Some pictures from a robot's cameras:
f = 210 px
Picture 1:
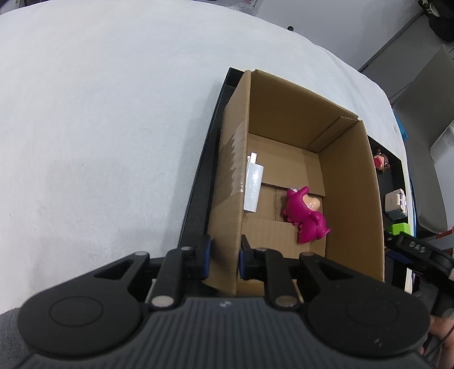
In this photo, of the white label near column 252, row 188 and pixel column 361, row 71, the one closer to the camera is the white label near column 252, row 188.
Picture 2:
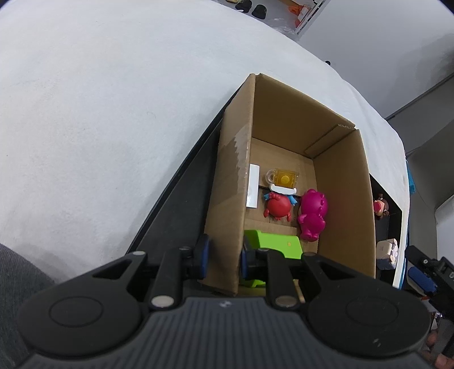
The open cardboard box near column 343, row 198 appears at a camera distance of 9in.
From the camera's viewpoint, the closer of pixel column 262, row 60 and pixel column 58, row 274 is pixel column 58, row 274.
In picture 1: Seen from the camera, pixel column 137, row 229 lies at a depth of 8in.
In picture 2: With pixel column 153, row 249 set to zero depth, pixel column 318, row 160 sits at 3in.
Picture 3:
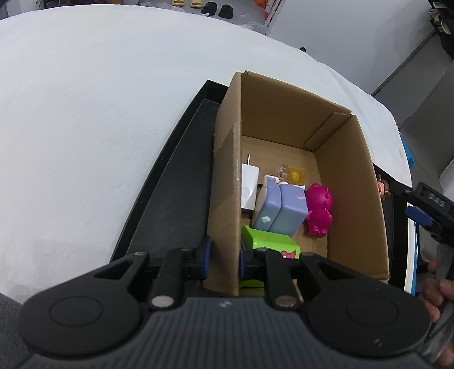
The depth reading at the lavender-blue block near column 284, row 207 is 8in.
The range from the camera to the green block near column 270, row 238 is 7in.
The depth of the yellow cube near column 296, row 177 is 9in.
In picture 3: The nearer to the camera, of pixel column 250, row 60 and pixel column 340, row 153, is pixel column 340, row 153.
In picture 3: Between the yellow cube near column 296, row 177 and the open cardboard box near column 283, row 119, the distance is 3in.
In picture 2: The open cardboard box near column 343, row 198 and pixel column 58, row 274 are 13in apart.
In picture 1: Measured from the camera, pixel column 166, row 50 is 11in away.
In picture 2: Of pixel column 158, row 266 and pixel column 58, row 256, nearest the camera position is pixel column 158, row 266.
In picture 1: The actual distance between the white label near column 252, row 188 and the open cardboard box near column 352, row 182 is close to 5in.
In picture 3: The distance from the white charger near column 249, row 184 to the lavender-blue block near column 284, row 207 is 2in.
